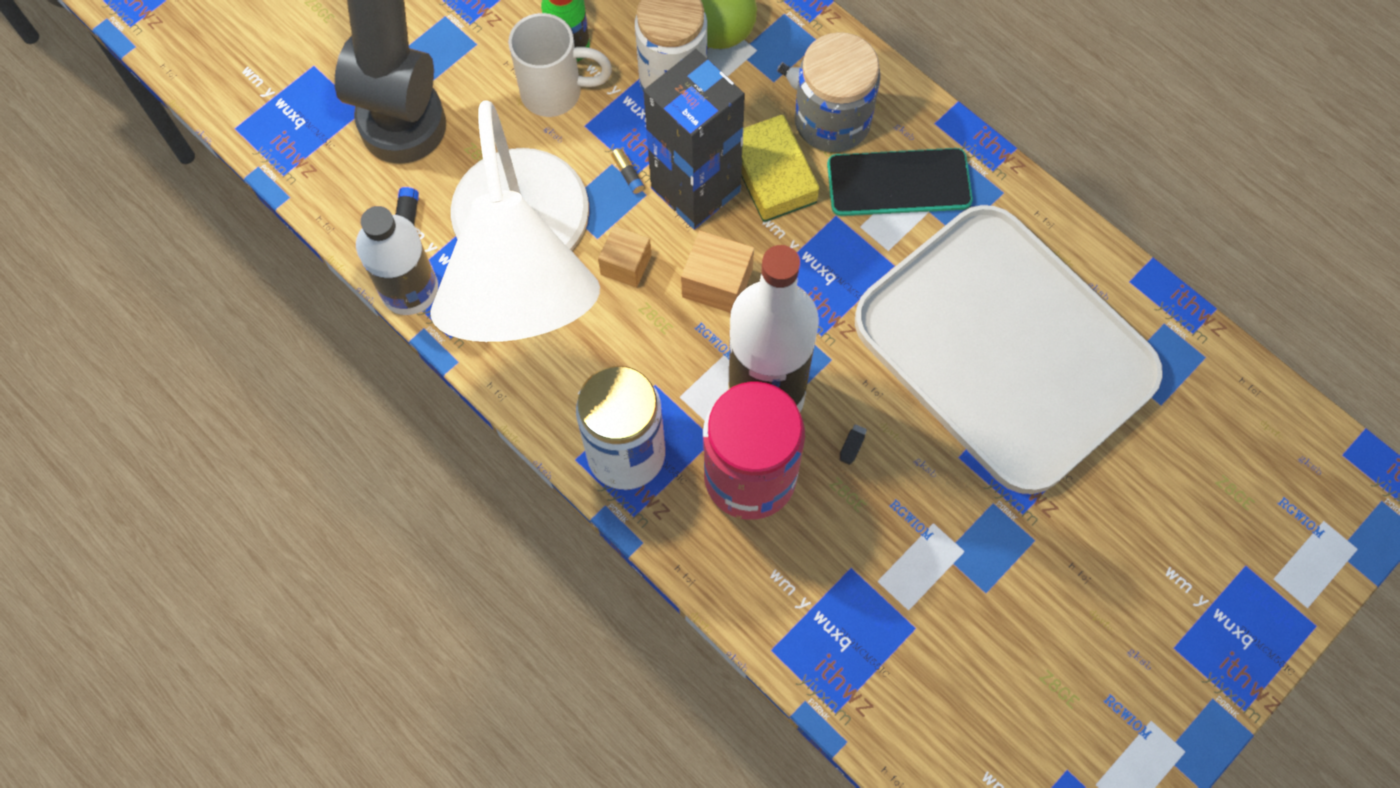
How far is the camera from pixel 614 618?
2079mm

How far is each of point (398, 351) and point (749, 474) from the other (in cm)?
114.2

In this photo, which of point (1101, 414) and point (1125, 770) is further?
point (1101, 414)

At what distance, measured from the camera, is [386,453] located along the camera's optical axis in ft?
7.12

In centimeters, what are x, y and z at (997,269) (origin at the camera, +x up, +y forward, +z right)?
(12.7, 143.8, 30.3)

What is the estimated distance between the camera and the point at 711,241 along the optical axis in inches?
55.03

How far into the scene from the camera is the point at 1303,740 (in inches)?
79.26

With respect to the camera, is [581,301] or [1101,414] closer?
[581,301]

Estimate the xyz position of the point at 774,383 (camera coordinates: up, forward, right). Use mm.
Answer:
(9, 1260, 66)

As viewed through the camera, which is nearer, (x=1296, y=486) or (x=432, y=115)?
(x=1296, y=486)

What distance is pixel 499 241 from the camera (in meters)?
1.13

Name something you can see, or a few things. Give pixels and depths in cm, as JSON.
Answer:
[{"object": "tray", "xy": [1007, 348], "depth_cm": 140.8}]

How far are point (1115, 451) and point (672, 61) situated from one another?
585 millimetres

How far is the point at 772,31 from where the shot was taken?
1.54 meters

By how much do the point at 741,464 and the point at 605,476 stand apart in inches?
6.79

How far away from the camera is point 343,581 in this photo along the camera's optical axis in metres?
2.10

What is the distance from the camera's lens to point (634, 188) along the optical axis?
1462 mm

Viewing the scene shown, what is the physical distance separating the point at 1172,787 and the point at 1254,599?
19.6cm
